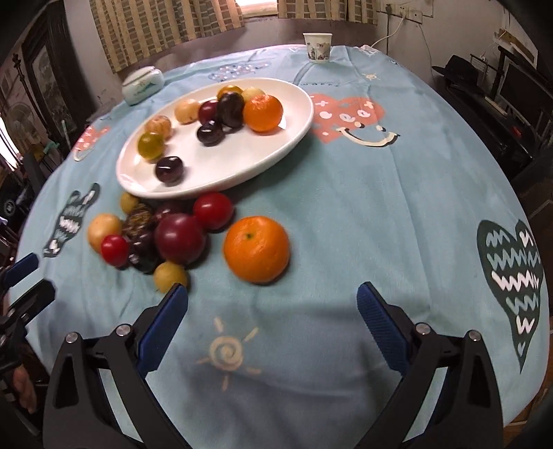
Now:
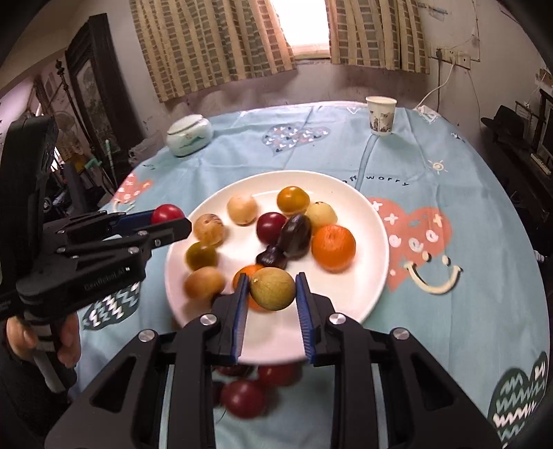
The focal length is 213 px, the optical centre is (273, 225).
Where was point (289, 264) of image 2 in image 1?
[227, 136]
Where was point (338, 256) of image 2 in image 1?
[266, 115]
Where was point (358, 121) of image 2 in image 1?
[298, 55]
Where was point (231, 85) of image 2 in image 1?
[182, 46]
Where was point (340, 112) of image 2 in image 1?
[282, 51]
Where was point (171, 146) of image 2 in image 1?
[126, 97]
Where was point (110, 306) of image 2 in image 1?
[67, 229]
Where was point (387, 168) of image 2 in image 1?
[321, 78]
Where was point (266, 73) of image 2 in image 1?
[216, 31]
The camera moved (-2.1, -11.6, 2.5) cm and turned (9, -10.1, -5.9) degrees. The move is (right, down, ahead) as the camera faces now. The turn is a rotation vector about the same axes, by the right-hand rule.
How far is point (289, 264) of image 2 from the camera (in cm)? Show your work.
In image 1: (227, 136)
Lens distortion: too large to triangulate
Depth by eye ≈ 23.6 cm
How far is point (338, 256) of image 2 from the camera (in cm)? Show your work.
In image 1: (266, 115)
Lens distortion: too large to triangulate
Depth by eye ≈ 19.6 cm
